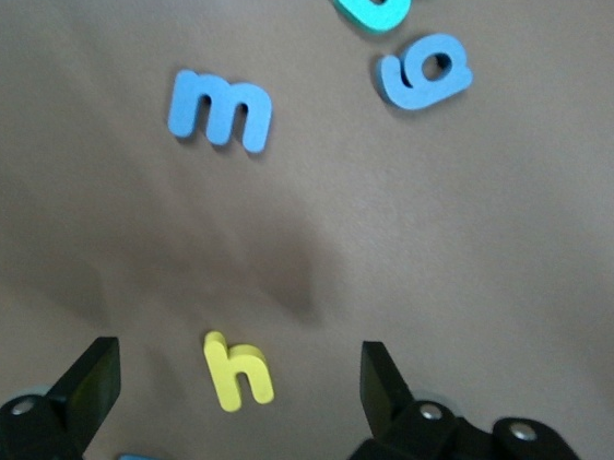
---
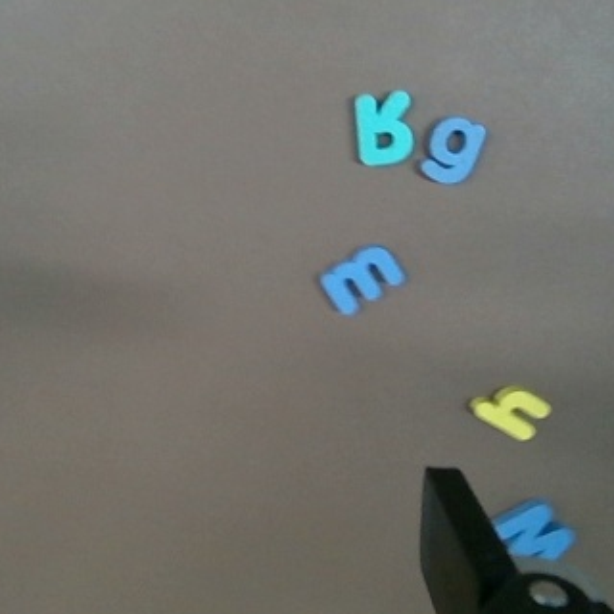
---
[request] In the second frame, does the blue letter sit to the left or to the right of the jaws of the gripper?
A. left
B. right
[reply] B.
